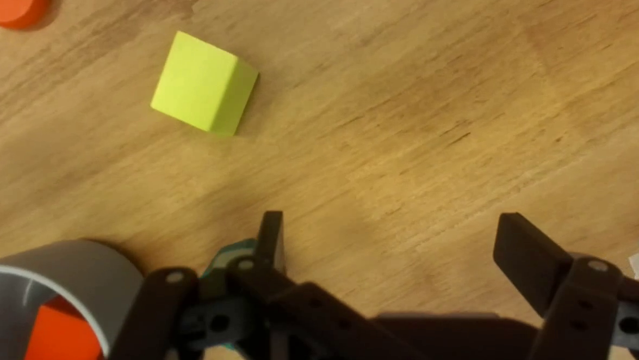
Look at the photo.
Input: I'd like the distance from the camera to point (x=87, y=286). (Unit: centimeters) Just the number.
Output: 15.8
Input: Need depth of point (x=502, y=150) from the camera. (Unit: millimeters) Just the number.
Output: 198
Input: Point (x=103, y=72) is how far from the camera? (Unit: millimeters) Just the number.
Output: 195
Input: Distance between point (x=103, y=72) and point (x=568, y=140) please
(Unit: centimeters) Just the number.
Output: 23.1
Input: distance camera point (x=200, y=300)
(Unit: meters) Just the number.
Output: 0.108
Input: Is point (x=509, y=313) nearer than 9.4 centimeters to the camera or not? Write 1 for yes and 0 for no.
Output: 0
